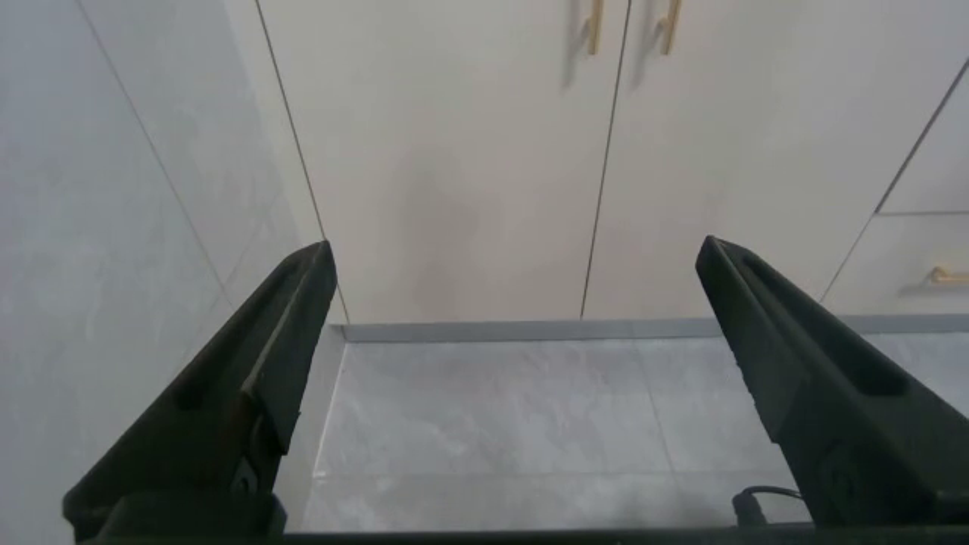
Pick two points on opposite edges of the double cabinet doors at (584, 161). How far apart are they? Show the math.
True size ≈ 79.9 cm
Edge pixels: (306, 161), (903, 161)
Size in pixels = 903 - 306 = 597 px
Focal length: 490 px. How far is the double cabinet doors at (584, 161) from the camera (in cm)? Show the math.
Distance = focal length · true size / size in pixels = 490 · 79.9 / 597 = 65.6 cm
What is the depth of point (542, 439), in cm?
79.8
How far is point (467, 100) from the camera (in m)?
0.591
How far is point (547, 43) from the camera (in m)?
0.547
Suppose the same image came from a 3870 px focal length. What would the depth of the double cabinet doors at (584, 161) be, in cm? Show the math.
Distance = focal length · true size / size in pixels = 3870 · 79.9 / 597 = 517.9 cm
